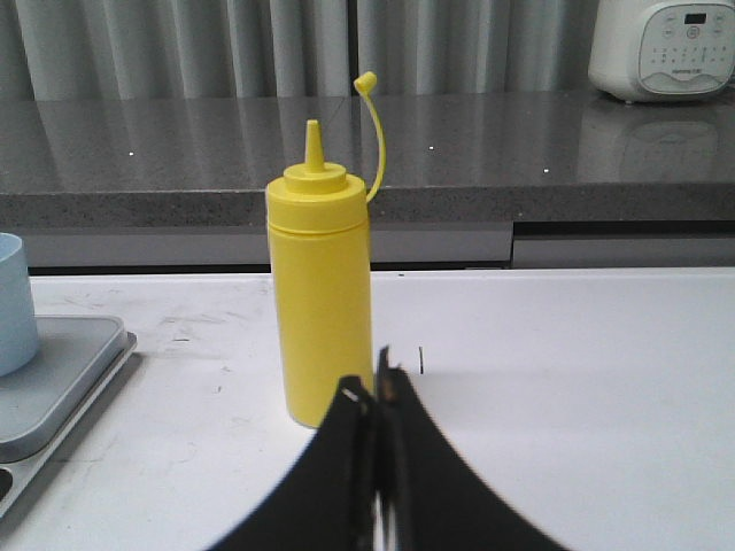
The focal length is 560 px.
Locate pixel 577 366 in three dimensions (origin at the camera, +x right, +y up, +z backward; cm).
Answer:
(16.4, -8.1, -43.9)

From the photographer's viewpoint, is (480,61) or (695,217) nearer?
(695,217)

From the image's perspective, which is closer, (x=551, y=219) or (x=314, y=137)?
(x=314, y=137)

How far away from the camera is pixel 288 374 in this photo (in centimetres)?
37.1

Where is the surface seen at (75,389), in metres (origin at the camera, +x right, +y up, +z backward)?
(-0.192, -0.085, -0.379)

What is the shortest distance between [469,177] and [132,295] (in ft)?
1.198

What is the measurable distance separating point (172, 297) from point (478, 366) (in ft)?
1.012

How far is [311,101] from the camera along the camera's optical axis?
3.537 ft

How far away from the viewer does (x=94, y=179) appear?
62.4cm

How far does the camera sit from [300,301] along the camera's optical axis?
1.106 feet

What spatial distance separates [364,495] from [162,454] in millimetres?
333

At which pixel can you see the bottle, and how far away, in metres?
(319, 293), 0.338 metres

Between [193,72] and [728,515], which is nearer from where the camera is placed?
[728,515]

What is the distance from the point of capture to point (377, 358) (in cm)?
44.9

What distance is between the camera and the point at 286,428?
0.385 metres

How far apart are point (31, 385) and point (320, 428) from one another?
0.364m

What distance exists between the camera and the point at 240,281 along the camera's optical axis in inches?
23.42

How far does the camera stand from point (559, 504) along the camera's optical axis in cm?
32.0

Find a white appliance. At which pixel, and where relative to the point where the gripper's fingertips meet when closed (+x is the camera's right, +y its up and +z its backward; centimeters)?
(666, 47), offset (43.3, 34.1, -70.5)
